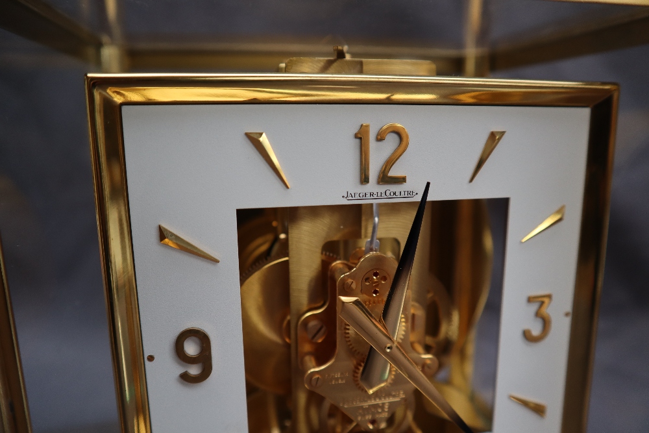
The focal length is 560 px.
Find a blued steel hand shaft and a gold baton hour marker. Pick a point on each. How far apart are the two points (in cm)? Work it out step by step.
Blued steel hand shaft: pixel (394, 302), depth ≈ 13.7 cm
Gold baton hour marker: pixel (182, 244), depth ≈ 12.8 cm
Offset in the image plane ≈ 5.1 cm
Depth offset = 13.7 - 12.8 = 0.9 cm
Total distance = √(offset in the image plane² + depth offset²) = √(5.1² + 0.9²) = 5.2 cm
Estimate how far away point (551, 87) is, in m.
0.139
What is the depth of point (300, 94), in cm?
12.5
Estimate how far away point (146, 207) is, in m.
0.125
